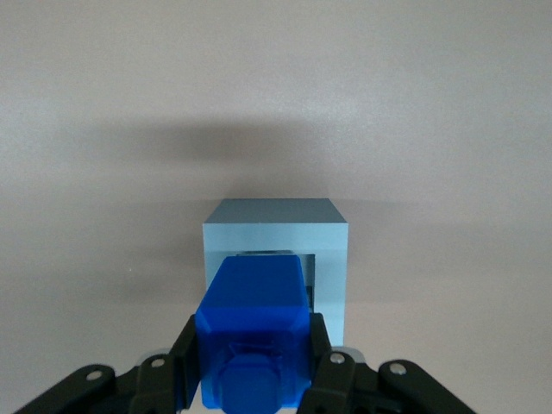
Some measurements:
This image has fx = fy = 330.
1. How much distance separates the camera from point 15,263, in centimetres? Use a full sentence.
The scene depth at point 15,263 is 29.3 centimeters.
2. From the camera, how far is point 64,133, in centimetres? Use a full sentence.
The distance from the camera to point 64,133 is 27.0 centimeters.
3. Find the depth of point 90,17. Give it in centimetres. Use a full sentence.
The estimated depth of point 90,17 from the camera is 25.2 centimeters.
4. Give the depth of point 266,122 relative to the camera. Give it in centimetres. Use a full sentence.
Looking through the camera, point 266,122 is about 27.0 centimeters away.
